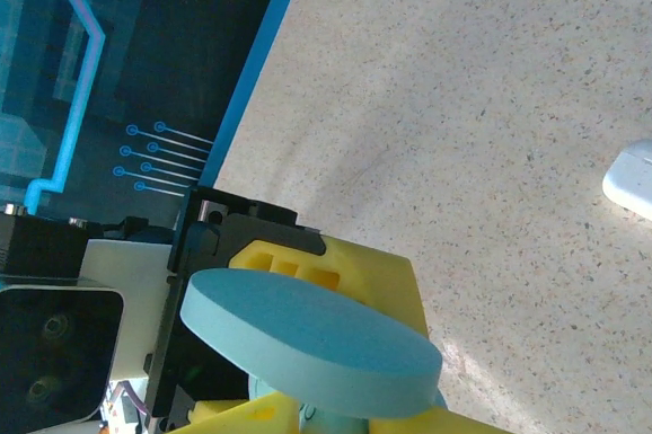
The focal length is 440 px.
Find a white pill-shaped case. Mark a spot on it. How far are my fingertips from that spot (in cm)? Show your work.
Where the fingertips would meet: pixel (334, 411), depth ≈ 9.3 cm
White pill-shaped case: pixel (648, 180), depth ≈ 27.7 cm
Forward = object depth - fingertip depth = 27.7 - 9.3 = 18.4 cm
Right of the fingertips ≈ 20.2 cm
Down from the fingertips ≈ -7.7 cm
Total distance = √(forward² + right² + down²) = √(18.4² + 20.2² + (-7.7)²) = 28.4 cm
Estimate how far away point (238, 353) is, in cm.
7.6
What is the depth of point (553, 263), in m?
0.333
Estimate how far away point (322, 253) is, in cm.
12.3
